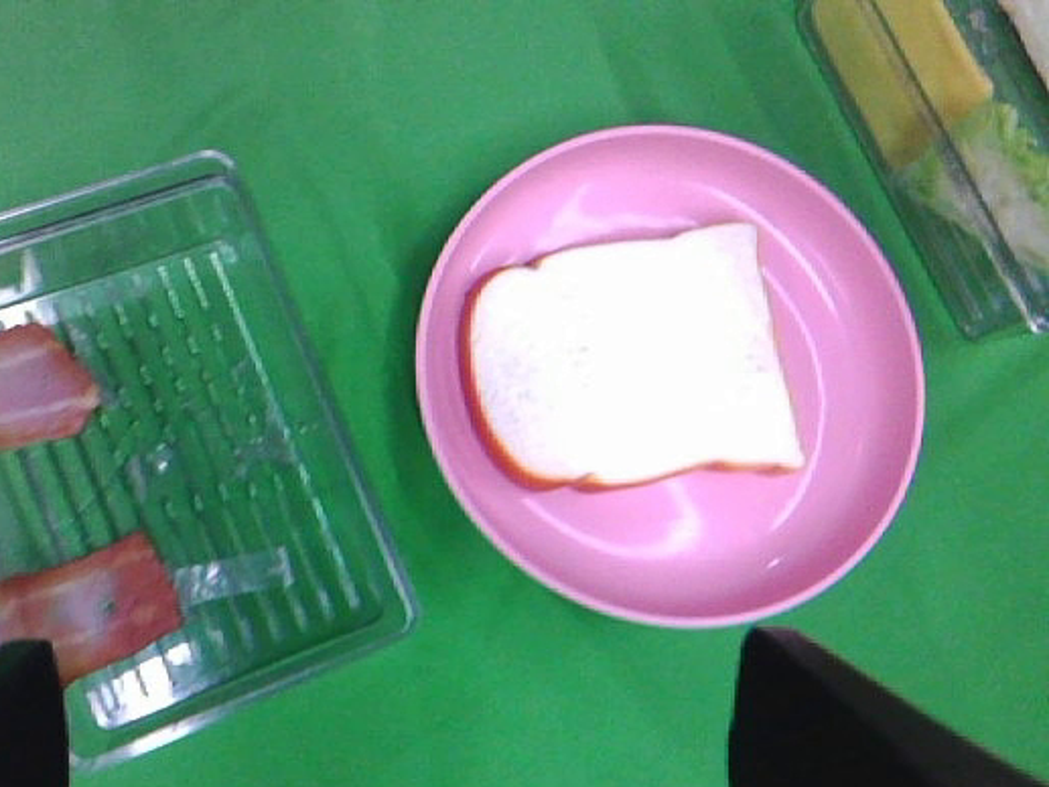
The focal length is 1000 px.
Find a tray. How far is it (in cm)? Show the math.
Position in the image: (212, 451)
Opposite edges: (41, 202), (249, 700)
Size in pixels = √((249 - 41)² + (700 - 202)²) = 540 px
Real size ≈ 20.4 cm
Depth = focal length × real size / size in pixels = 1000 × 20.4 / 540 = 37.8 cm
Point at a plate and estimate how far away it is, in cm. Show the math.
Position in the image: (694, 548)
Opposite edges: (416, 376), (922, 376)
Size in pixels = 922 - 416 = 506 px
Real size ≈ 20.9 cm
Depth = focal length × real size / size in pixels = 1000 × 20.9 / 506 = 41.3 cm
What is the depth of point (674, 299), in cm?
40.8
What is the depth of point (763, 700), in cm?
11.2
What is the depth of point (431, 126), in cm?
43.6
